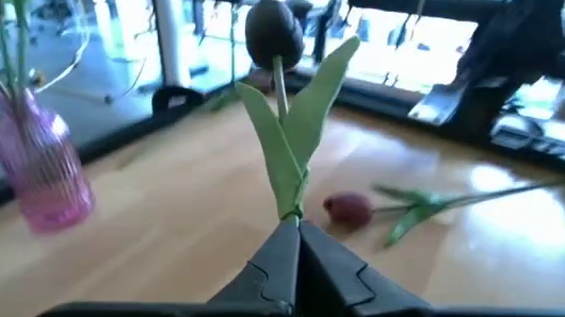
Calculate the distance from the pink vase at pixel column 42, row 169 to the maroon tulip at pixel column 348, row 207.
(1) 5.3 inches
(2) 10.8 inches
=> 2
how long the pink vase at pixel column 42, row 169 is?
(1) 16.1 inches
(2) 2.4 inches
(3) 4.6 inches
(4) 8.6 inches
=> 3
